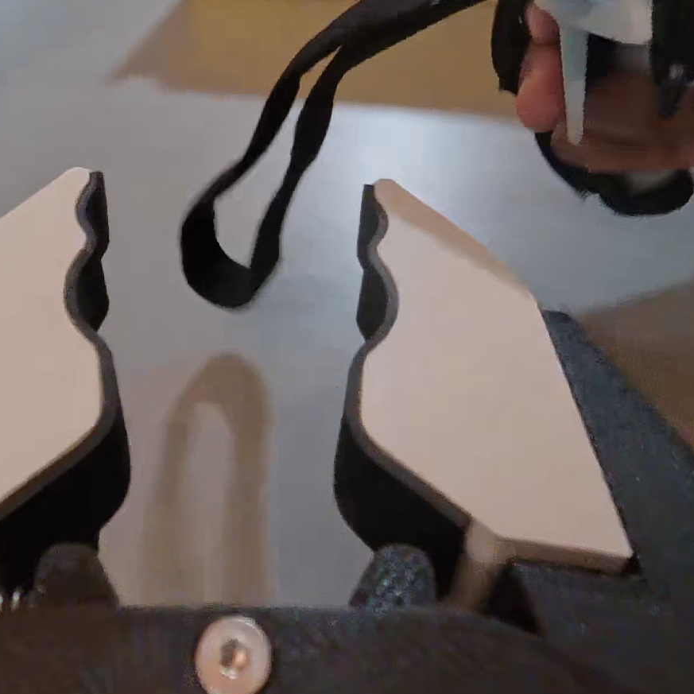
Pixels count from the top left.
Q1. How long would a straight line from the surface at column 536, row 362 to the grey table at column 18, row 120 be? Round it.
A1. Roughly 36 cm

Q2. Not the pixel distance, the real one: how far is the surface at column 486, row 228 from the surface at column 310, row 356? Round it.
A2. Roughly 10 cm

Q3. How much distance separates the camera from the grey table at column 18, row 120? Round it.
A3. Roughly 34 cm

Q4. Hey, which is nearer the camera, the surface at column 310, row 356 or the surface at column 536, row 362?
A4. The surface at column 536, row 362

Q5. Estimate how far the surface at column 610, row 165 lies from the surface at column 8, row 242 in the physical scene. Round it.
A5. Roughly 19 cm

